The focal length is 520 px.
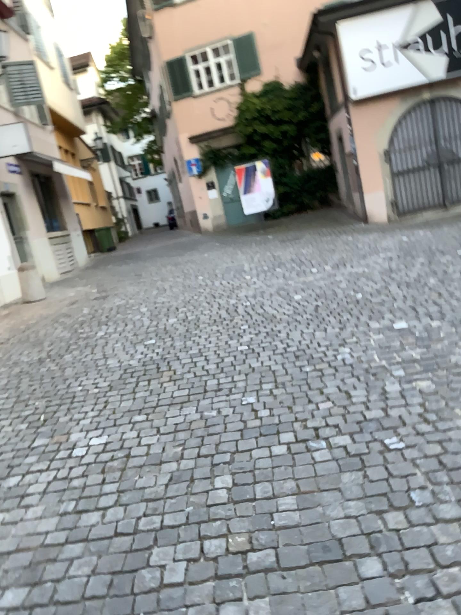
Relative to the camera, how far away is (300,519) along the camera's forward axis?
211 centimetres

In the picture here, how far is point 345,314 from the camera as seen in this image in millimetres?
4859

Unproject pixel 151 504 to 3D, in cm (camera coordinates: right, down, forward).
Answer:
(-36, 94, 240)

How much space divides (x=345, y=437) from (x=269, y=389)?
2.90 ft

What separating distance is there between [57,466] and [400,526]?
189 cm

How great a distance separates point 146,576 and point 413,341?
2.68m

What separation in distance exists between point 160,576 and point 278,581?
0.45 meters

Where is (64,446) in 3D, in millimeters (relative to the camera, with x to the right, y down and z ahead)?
(-1005, 891, 3158)

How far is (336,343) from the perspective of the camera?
4.14m

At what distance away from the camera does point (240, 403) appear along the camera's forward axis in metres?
3.35

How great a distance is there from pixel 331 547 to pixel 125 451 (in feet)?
4.67

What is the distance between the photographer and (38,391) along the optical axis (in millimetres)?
4246

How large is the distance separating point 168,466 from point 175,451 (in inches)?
5.8

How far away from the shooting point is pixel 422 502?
81.9 inches

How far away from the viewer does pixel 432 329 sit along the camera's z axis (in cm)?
409

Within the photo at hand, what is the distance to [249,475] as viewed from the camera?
2486 mm

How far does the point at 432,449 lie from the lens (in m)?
2.41

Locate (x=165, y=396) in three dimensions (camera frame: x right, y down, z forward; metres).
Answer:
(-0.45, 0.68, 3.69)
